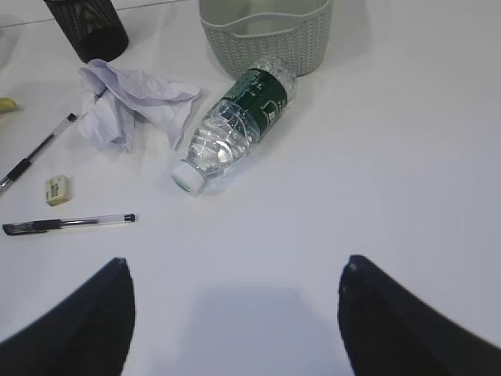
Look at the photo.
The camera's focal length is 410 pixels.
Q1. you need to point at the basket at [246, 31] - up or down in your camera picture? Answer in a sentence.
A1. Go up.

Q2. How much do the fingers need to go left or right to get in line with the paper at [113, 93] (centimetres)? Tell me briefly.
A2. Should be 12.7cm left.

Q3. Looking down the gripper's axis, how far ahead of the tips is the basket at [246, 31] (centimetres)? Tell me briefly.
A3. 37.9cm more.

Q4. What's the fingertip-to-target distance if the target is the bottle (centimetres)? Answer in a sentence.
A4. I estimate 31.0cm.

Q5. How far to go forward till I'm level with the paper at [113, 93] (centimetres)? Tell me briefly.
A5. About 36.2cm.

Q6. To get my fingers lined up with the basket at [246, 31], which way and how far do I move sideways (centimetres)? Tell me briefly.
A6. Close to 2.2cm right.

